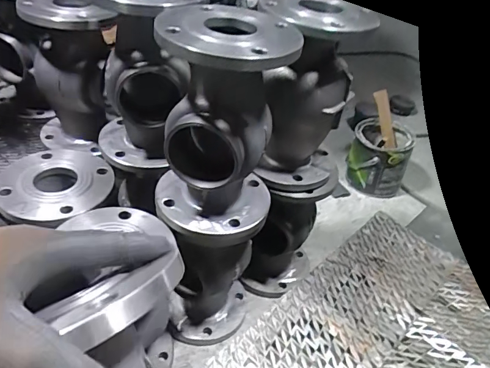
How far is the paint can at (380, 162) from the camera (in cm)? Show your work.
Endpoints: (394, 122), (374, 196)
Actual span ≈ 21.4 cm
Span in the image = √((394 − 374)² + (196 − 122)²) = 77 px
Focal length ≈ 430 px
Depth = focal length × actual span ÷ span in the image = 430 × 21.4 ÷ 77 = 119.5 cm
